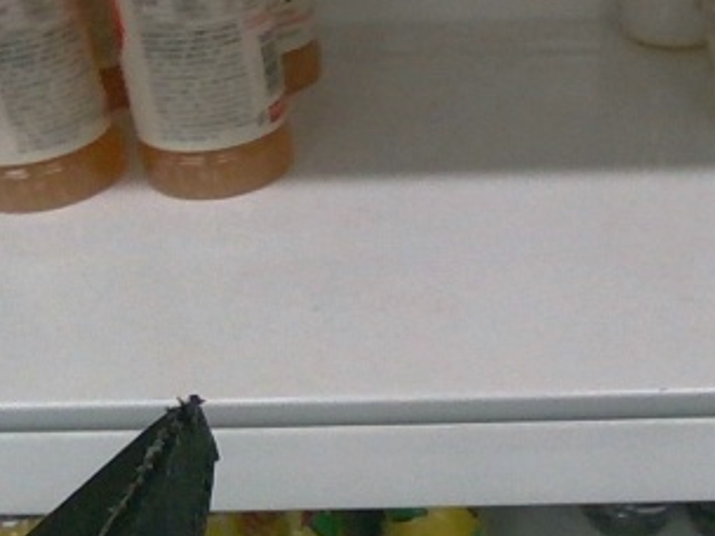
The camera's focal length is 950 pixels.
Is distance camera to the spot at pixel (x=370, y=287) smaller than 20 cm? no
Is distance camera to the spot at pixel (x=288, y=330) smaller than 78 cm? yes
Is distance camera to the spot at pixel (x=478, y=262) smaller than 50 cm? yes
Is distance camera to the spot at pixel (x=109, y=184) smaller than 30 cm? no
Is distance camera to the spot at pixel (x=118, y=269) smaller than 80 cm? yes
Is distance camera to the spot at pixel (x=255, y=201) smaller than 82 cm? yes
